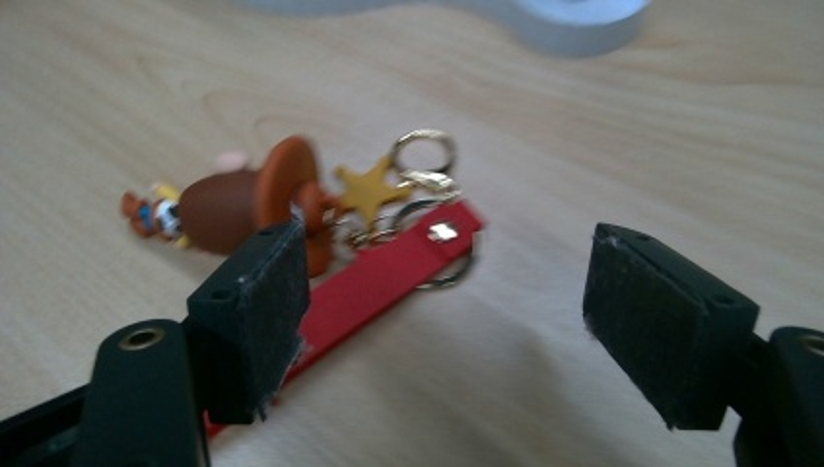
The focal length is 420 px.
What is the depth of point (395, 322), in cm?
12.6
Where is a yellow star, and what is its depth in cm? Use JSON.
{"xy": [368, 193], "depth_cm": 14.7}
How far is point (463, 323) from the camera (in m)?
0.124
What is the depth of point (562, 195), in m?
0.144
